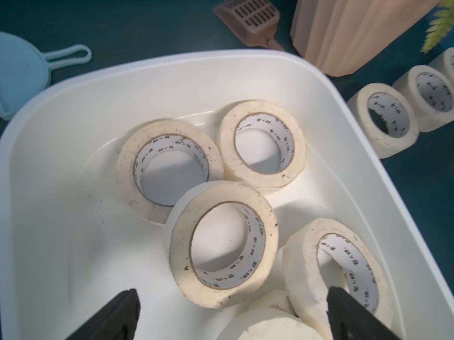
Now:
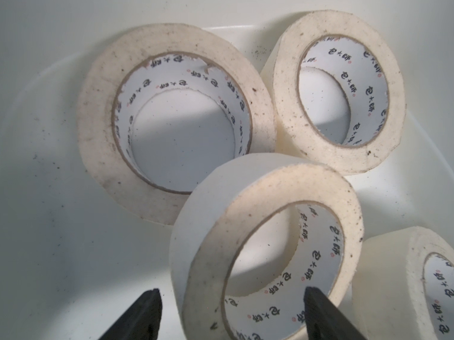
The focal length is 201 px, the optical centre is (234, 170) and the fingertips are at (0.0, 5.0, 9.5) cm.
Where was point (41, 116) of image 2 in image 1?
[93, 173]
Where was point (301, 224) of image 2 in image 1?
[247, 223]
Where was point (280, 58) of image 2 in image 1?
[223, 129]
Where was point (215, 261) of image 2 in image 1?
[184, 230]
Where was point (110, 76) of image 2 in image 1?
[132, 150]
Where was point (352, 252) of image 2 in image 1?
[271, 232]
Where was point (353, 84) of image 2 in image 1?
[277, 136]
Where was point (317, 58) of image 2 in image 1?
[252, 123]
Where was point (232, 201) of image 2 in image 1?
[189, 201]
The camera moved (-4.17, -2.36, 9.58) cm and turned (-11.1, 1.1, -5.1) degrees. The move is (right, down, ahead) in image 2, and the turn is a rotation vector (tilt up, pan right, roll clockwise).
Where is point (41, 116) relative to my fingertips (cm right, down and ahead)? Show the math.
Same point in image 1: (93, 173)
Lens distortion: small
Corrected for the turn = (93, 173) rotated by (11.1, -1.1, 5.1) degrees = (86, 120)
Parallax in x = 86 - 41 = 45 px
Pixels from centre = 86 - 234 = -148 px
Depth = (focal length · move right - pixels from centre · move ahead) / parallax = (201 · (-4.17) - (-148) · 9.58) / 45 = (-838.17 - (-1417.84)) / 45 = 579.67 / 45 = 12.9 cm
Right of the camera ≈ -12.5 cm
Down from the camera ≈ -3.3 cm
From the fingertips = (right, down, depth) - fingertips = (-12.5, -3.3, 12.9) - (0.0, 5.0, 9.5) = (-12.5, -8.3, 3.4) cm
Between the fingers? no
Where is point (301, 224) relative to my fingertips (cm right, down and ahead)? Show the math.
Same point in image 1: (247, 223)
Lens distortion: small
Corrected for the turn = (247, 223) rotated by (11.1, -1.1, 5.1) degrees = (240, 184)
Parallax in x = 240 - 301 = -61 px
Pixels from centre = 240 - 234 = 6 px
Depth = (focal length · move right - pixels from centre · move ahead) / parallax = (201 · (-4.17) - 6 · 9.58) / (-61) = (-838.17 - 57.48) / (-61) = -895.65 / (-61) = 14.7 cm
Right of the camera ≈ 4.9 cm
Down from the camera ≈ 3.7 cm
From the fingertips = (right, down, depth) - fingertips = (4.9, 3.7, 14.7) - (0.0, 5.0, 9.5) = (4.9, -1.3, 5.2) cm
Between the fingers? no
